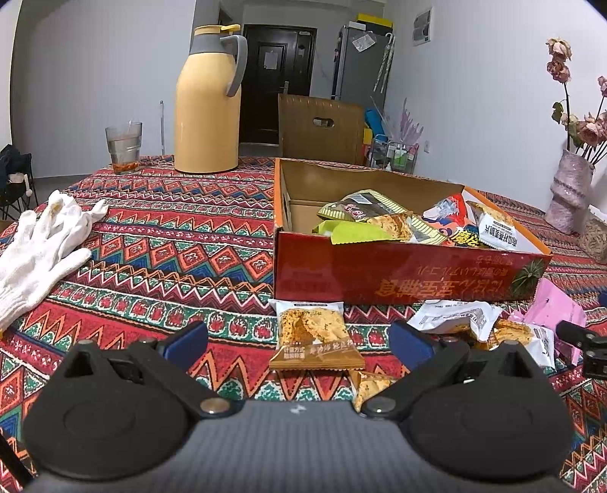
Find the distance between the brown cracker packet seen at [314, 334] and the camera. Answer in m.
0.181 metres.

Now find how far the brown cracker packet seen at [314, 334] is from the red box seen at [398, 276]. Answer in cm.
9.3 centimetres.

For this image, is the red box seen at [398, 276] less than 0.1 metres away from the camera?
No.

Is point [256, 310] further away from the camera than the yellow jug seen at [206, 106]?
No.

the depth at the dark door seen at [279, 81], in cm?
405.7 centimetres.

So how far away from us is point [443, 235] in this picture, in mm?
283 millimetres.

